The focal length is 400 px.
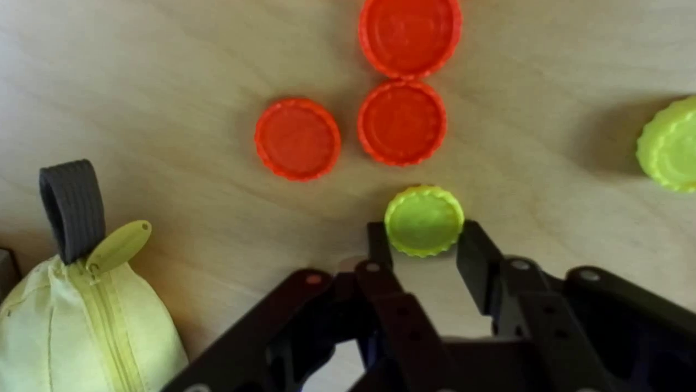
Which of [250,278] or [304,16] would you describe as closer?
[304,16]

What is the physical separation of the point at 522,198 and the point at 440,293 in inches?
2.37

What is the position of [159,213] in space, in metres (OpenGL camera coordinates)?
(-0.084, -0.008, -0.181)

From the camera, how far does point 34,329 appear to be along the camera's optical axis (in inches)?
6.40

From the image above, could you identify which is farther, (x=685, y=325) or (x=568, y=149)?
(x=568, y=149)

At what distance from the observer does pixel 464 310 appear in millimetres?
196

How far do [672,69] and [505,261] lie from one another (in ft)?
0.277

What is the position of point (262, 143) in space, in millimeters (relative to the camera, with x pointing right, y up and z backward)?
(-32, 19, -152)

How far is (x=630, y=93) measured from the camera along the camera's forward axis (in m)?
0.137

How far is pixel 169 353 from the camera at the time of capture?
203 millimetres

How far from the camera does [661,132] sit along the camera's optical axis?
5.28 inches

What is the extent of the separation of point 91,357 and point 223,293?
5.9cm

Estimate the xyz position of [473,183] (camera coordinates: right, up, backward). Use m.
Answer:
(0.050, 0.005, -0.160)

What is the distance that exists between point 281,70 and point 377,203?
2.54 inches

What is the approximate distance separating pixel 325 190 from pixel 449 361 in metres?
0.101

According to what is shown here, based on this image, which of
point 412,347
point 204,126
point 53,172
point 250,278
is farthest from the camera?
point 250,278

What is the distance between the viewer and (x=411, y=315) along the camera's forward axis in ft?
0.311

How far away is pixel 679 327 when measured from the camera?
0.096 m

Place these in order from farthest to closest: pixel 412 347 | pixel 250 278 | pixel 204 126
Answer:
pixel 250 278, pixel 204 126, pixel 412 347

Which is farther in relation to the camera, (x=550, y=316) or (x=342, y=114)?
(x=342, y=114)

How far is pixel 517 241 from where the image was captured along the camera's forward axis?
0.173 metres

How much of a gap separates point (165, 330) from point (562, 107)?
0.200 metres

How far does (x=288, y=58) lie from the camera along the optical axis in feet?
0.462
